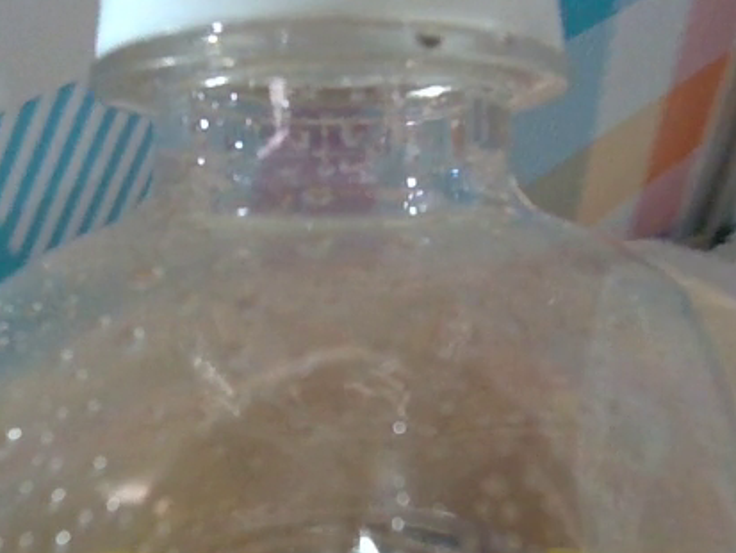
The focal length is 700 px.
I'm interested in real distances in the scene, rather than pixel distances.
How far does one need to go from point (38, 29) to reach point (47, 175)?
0.156ft

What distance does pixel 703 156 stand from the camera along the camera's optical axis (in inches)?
24.61

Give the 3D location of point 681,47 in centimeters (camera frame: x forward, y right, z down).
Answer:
(49.5, 21.4, -15.6)

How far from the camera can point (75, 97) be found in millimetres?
226

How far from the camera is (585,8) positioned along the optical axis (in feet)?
1.290

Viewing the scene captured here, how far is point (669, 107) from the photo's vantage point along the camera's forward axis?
1.746 feet

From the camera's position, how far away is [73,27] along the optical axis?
0.709 ft

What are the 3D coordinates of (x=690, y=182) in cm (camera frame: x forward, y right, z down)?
(64.5, 29.0, -8.4)

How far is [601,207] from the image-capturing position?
21.39 inches

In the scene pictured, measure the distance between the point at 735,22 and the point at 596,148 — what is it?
15.7 centimetres

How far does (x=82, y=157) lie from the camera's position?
0.239 meters

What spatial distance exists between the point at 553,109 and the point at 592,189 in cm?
11.2

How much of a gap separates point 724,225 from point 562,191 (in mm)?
269

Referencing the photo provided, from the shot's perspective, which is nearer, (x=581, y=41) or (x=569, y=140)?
(x=581, y=41)

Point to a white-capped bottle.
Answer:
(316,427)

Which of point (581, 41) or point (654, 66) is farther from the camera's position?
point (654, 66)

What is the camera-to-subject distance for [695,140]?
600 mm
